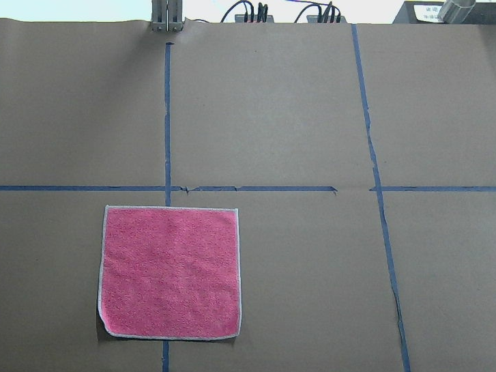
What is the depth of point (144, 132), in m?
0.94
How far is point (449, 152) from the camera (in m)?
0.93
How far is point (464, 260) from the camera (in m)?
0.85
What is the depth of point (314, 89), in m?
0.98
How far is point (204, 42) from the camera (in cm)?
102.4
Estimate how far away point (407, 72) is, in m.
0.99
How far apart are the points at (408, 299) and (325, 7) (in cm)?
72.1
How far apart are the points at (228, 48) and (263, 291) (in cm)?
54.0
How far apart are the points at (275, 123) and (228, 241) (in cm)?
27.2
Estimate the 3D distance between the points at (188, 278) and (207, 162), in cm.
23.8
